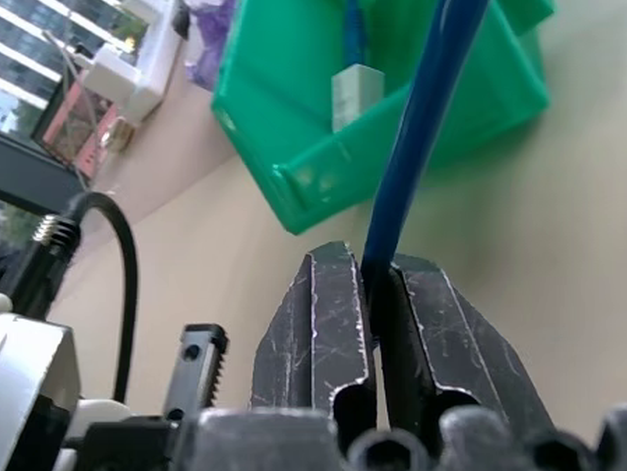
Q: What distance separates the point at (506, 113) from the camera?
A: 17.3cm.
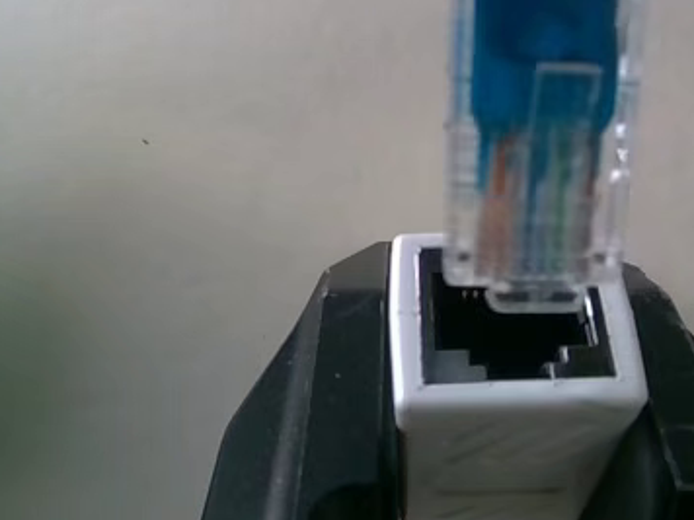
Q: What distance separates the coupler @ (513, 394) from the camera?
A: 6.5cm.
